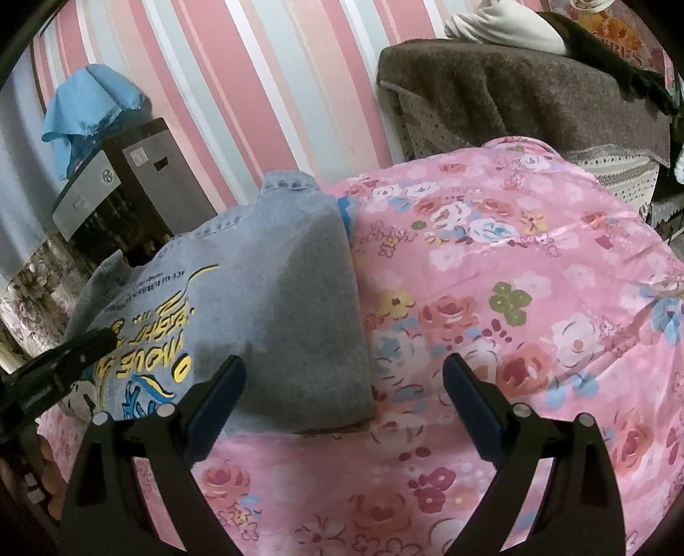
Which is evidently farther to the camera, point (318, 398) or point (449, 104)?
point (449, 104)

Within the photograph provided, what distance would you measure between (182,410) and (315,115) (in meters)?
0.790

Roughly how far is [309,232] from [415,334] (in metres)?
0.100

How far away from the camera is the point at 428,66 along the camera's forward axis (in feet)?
1.009

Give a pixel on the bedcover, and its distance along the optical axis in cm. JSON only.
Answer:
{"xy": [513, 300], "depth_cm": 13.3}

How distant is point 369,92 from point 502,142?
50.4 centimetres

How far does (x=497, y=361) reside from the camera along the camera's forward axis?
0.113 m

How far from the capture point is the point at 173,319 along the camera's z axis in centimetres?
18.1

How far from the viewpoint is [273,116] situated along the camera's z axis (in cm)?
64.5

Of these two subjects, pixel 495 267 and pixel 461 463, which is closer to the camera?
pixel 461 463

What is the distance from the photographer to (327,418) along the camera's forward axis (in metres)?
0.115

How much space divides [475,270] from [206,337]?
0.180m

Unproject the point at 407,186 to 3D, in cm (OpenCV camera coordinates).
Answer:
(7.3, -10.6, 27.6)

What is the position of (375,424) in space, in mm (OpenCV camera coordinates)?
(16, 70, 114)

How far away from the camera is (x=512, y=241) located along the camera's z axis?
16.5 centimetres

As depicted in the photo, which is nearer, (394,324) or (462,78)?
(394,324)

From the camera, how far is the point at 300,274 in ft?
0.525

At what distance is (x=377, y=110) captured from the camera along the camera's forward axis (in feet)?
2.146

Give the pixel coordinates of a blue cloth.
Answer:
(90, 107)

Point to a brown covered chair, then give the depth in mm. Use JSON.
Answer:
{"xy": [513, 90], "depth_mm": 232}
